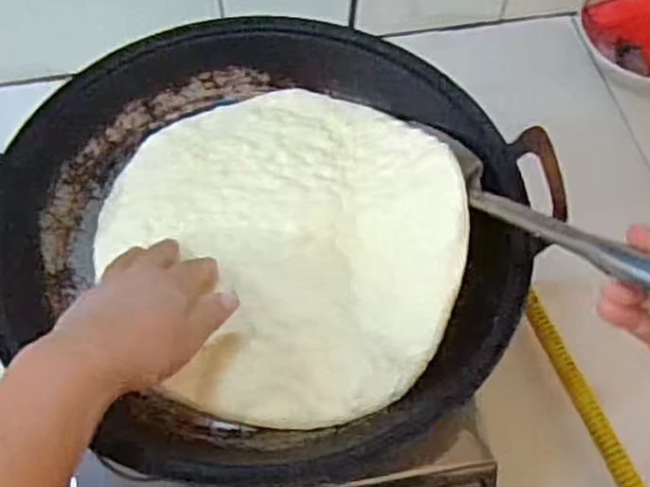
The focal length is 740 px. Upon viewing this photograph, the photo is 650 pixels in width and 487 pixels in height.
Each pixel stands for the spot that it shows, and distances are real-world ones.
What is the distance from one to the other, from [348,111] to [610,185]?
0.37m

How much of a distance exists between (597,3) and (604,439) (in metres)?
0.49

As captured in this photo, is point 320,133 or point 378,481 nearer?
point 378,481

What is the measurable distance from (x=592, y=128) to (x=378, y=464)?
0.52m

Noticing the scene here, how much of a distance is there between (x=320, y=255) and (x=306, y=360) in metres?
0.08

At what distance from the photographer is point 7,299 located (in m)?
0.50

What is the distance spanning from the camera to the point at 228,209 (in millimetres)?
565

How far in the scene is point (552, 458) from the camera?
62.3cm

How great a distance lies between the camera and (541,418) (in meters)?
0.64

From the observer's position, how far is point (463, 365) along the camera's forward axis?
50.3cm

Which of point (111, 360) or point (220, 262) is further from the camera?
point (220, 262)

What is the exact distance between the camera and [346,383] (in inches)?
19.30

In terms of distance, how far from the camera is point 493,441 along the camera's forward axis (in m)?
0.65

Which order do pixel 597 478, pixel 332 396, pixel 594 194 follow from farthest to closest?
1. pixel 594 194
2. pixel 597 478
3. pixel 332 396

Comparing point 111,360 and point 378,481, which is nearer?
point 111,360

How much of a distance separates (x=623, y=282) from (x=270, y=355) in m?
0.23

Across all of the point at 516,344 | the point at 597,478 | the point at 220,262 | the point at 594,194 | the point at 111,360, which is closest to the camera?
the point at 111,360

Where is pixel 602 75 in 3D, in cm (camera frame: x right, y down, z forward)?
(31.2, -19.0, 84.2)

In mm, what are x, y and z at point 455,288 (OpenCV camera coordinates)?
(84, 29, 486)

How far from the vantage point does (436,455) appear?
522 mm

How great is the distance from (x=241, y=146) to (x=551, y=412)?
1.118 feet

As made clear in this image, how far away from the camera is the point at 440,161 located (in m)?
0.53

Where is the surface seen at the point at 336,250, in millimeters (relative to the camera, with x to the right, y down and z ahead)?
(8, 5, 541)
